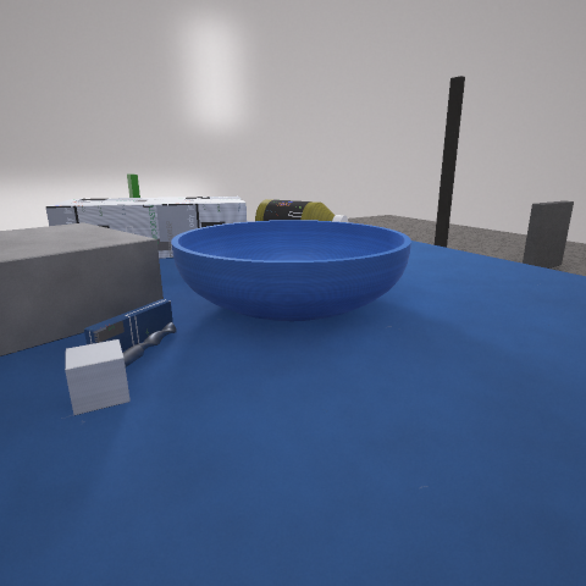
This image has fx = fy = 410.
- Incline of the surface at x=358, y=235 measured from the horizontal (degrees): 84
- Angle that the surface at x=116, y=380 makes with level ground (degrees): 90
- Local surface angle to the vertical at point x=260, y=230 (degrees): 4
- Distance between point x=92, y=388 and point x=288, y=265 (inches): 4.9
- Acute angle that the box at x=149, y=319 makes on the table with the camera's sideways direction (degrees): 62
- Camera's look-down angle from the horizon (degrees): 18
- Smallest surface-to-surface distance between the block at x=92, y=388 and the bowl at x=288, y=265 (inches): 2.7
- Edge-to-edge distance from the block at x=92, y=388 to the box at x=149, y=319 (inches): 1.2
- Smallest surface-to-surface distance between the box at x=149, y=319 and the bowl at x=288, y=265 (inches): 0.7
